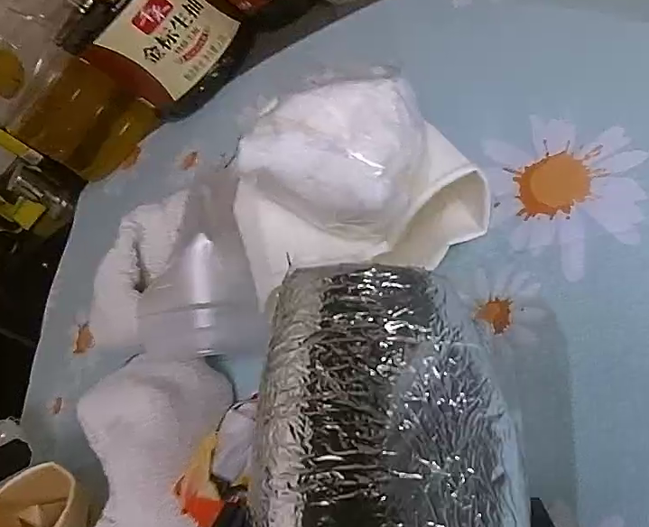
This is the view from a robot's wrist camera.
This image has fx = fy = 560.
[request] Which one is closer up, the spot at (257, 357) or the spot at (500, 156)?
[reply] spot at (500, 156)
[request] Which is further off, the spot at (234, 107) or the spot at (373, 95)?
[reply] spot at (234, 107)
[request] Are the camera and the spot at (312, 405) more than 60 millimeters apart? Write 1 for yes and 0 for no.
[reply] 1
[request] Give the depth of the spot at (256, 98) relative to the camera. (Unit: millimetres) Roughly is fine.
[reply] 335
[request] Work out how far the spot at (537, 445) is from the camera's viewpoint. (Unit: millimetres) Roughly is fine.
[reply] 142
